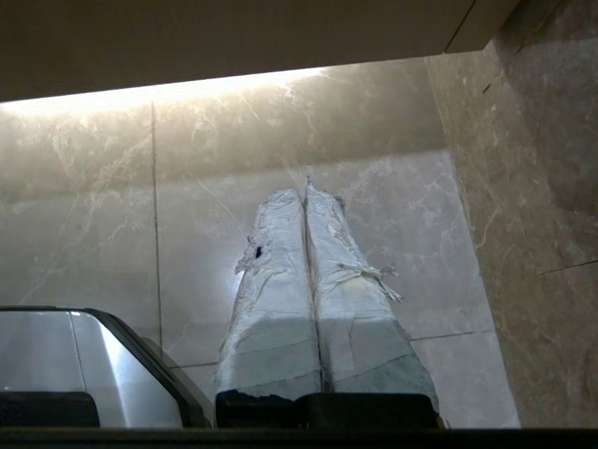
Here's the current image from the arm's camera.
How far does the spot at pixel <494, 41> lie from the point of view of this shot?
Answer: 0.617 metres.
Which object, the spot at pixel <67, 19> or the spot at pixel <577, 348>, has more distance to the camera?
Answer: The spot at pixel <577, 348>.
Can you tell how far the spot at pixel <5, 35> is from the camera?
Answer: 0.430 metres.
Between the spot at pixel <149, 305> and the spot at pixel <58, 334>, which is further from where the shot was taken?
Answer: The spot at pixel <149, 305>.
